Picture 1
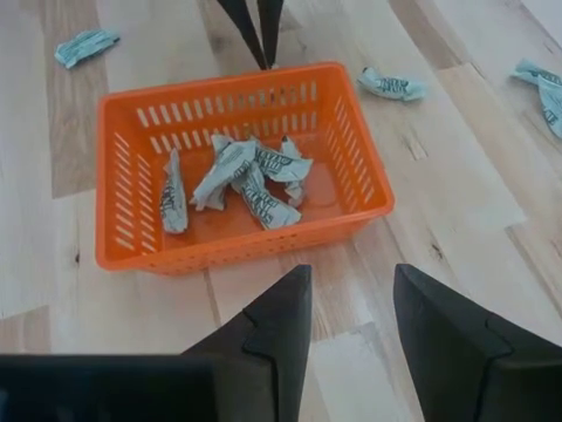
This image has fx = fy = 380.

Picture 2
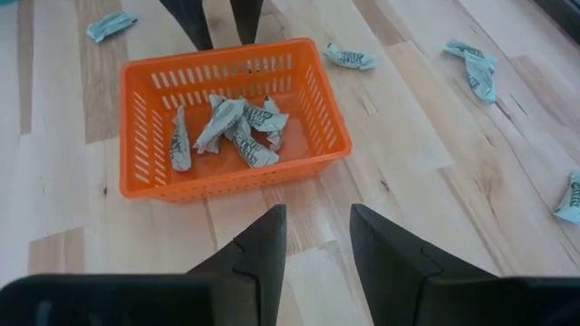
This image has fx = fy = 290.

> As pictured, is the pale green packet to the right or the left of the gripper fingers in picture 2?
right
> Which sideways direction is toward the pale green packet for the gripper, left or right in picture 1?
right
